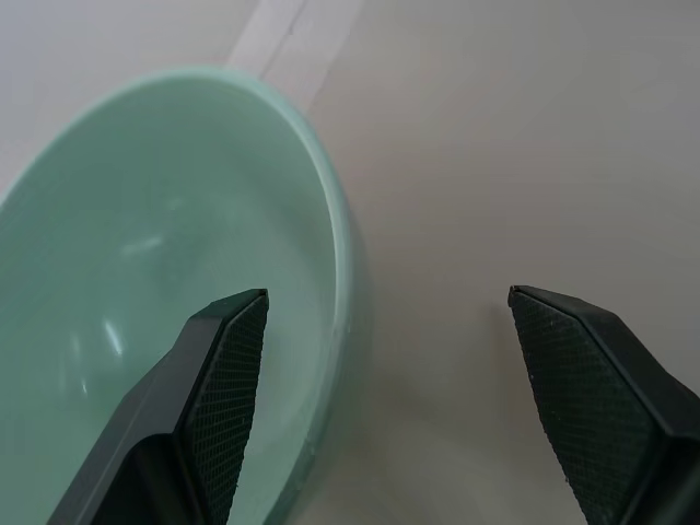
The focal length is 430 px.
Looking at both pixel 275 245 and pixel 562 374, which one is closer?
pixel 562 374

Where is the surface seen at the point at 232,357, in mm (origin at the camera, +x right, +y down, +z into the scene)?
(-21, 16, 76)

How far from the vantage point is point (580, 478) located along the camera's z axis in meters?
0.074

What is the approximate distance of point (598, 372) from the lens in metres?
0.069

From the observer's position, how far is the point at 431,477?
10.1 centimetres

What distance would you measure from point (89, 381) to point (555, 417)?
0.471 ft

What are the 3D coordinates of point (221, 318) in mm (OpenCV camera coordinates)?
(-23, 10, 78)

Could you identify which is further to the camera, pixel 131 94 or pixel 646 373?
pixel 131 94

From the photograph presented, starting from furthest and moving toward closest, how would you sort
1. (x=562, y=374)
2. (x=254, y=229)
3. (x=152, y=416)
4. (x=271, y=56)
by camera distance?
(x=271, y=56) > (x=254, y=229) > (x=562, y=374) > (x=152, y=416)

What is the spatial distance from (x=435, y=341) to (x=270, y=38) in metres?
0.160

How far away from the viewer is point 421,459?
0.335 ft

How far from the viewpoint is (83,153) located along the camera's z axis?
0.128 metres

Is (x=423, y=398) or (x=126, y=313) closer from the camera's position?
(x=423, y=398)

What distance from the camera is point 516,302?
10.0cm

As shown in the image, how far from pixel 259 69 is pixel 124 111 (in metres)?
0.085

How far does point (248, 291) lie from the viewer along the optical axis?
9.7 cm

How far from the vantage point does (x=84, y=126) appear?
124 mm

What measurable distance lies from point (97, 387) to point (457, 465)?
12.0 centimetres

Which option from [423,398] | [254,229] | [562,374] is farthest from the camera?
[254,229]

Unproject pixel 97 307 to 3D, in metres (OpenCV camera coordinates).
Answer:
(-0.087, 0.015, 0.148)

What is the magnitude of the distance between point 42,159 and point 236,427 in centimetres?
10.8

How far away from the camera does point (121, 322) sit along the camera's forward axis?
150 millimetres

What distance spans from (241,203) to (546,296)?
91 mm
